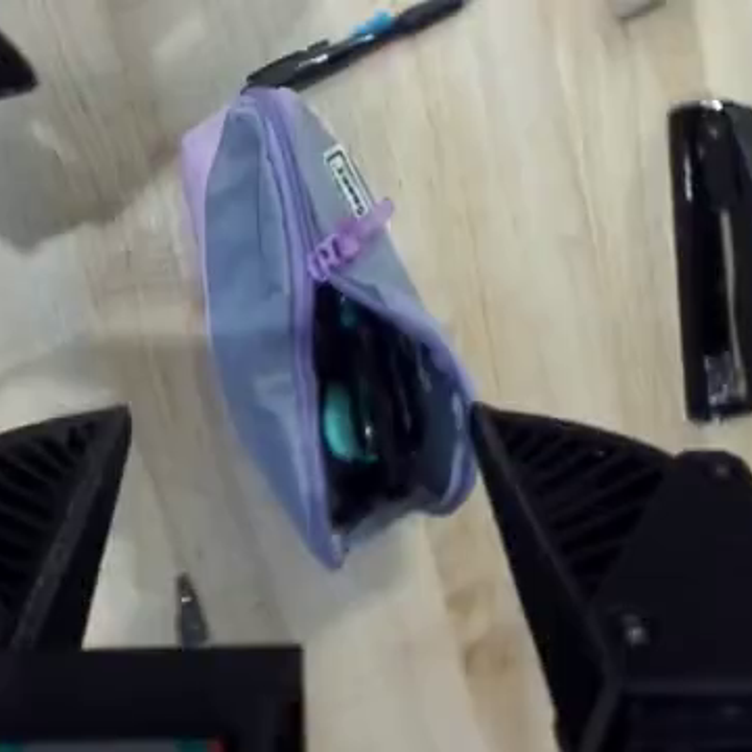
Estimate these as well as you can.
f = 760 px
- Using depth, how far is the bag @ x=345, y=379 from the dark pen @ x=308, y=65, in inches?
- Approx. 6.3 in
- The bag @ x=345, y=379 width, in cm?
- Approx. 9.7 cm
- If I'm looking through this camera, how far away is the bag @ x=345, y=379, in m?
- Approx. 0.378 m
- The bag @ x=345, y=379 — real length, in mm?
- Approx. 211 mm
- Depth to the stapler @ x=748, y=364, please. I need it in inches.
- Approx. 16.1 in
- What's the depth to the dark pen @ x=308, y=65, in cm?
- Approx. 38.6 cm
